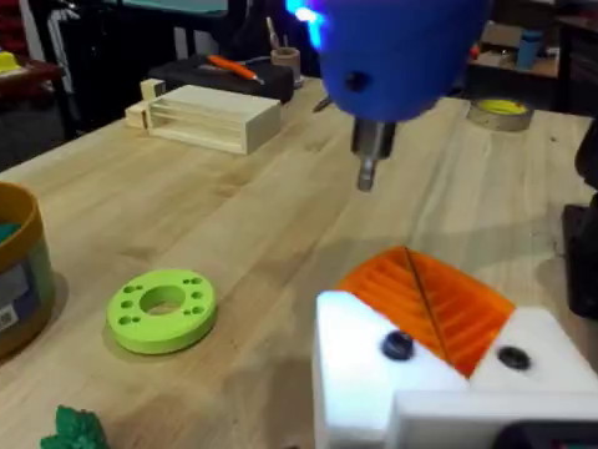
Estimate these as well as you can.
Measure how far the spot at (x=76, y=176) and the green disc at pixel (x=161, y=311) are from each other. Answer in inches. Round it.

12in.

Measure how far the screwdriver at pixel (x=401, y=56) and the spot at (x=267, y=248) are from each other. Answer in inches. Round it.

16in.

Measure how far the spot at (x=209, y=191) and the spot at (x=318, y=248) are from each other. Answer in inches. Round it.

7in.

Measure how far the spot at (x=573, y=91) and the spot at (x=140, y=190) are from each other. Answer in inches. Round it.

61in.

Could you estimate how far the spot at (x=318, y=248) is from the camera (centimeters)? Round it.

48cm.

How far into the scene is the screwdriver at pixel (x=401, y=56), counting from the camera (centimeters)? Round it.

9cm.

